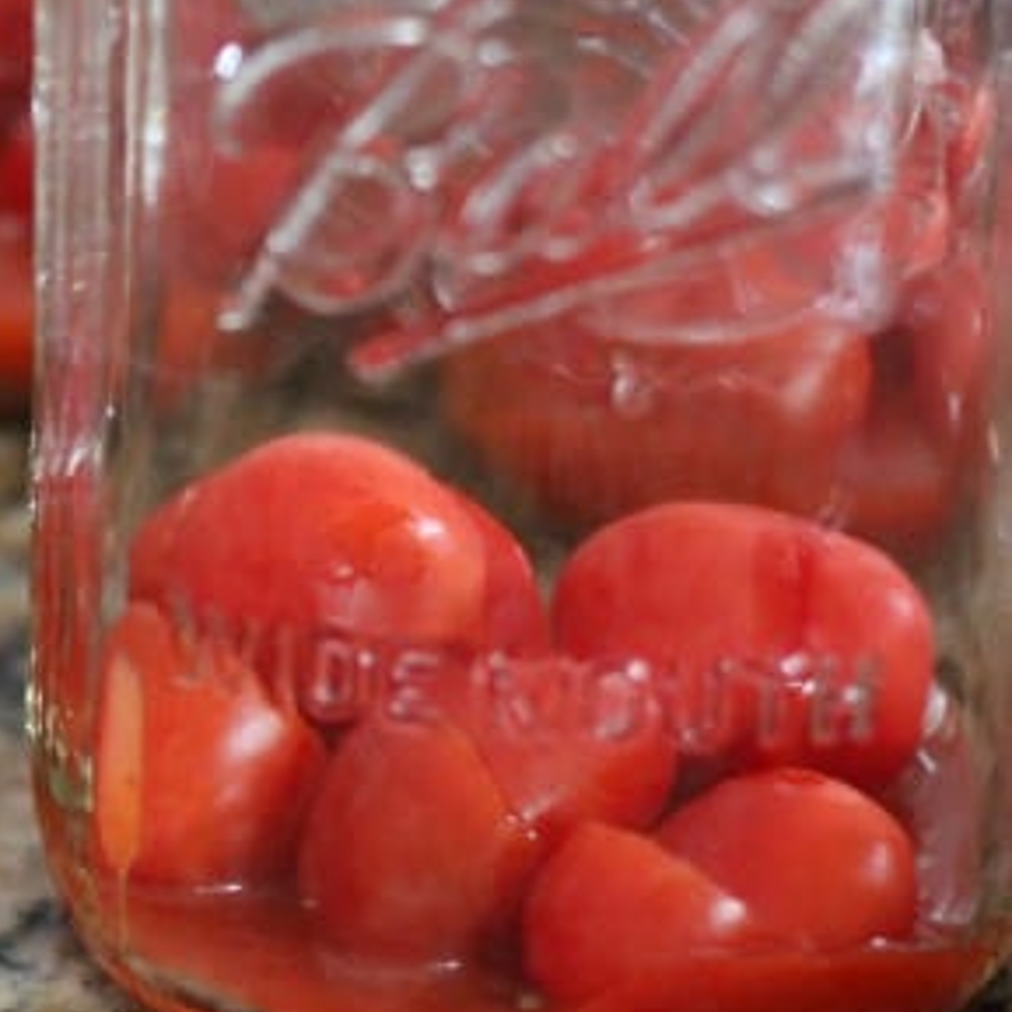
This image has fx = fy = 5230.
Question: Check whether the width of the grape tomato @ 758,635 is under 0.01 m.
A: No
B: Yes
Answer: A

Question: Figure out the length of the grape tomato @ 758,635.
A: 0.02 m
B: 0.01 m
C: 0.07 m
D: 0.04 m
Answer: D

